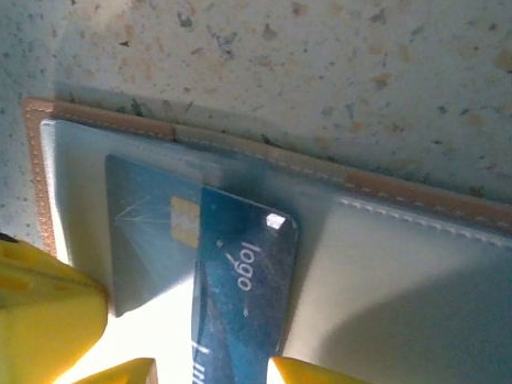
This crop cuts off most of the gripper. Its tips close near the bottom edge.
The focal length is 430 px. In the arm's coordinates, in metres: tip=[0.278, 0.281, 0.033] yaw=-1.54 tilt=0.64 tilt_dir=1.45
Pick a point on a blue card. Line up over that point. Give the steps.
Blue card: pixel (246, 239)
Where the gripper would land: (245, 346)
Offset right in the image ≈ 0.000 m
Offset up in the image ≈ 0.028 m
Image right, in the arm's axes = (cos(yaw), sin(yaw)) = (cos(-1.54), sin(-1.54)) = (0.031, -1.000)
Image up, in the arm's axes = (-sin(yaw), cos(yaw)) = (1.000, 0.031)
Move = offset right × image right + offset up × image up = 0.000 × (0.031, -1.000) + 0.028 × (1.000, 0.031) = (0.028, 0.001) m
Target = tip + move = (0.278, 0.281) + (0.028, 0.001) = (0.306, 0.282) m
Distance to move = √(0.028² + 0.001²) = 0.028 m
Lined up already (within 0.02 m)? 0.028 ≥ 0.02, so no
